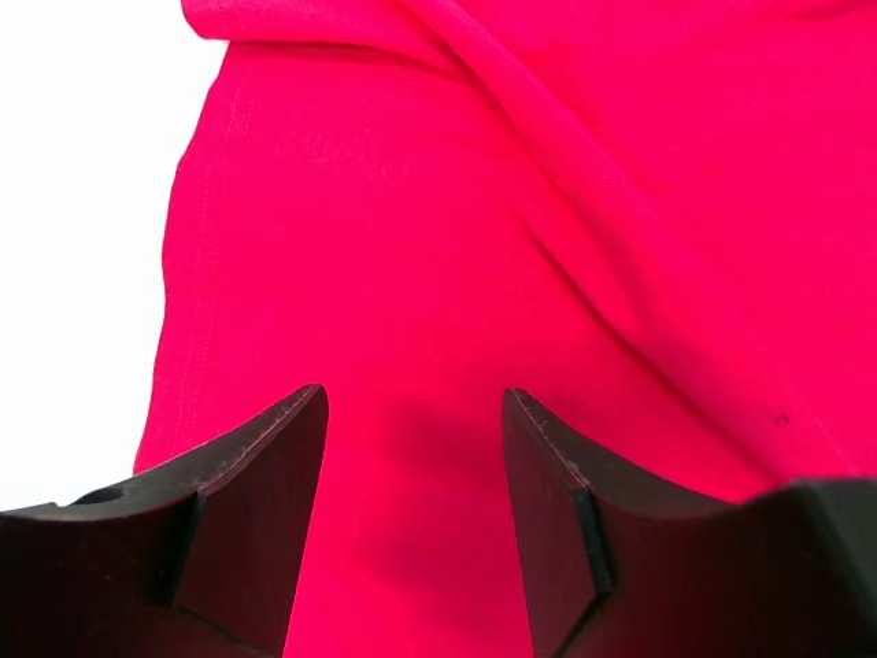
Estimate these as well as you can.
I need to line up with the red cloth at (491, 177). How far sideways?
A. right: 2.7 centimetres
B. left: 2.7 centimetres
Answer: A
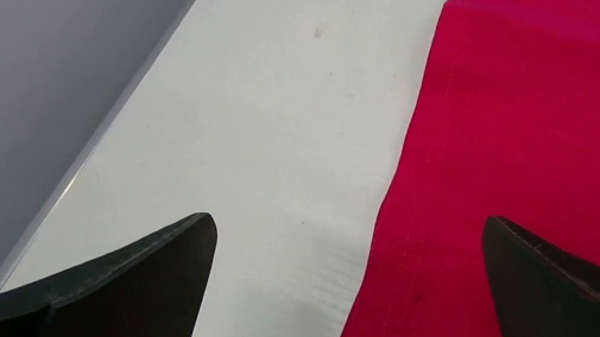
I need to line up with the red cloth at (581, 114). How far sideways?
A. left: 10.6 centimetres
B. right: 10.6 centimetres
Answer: B
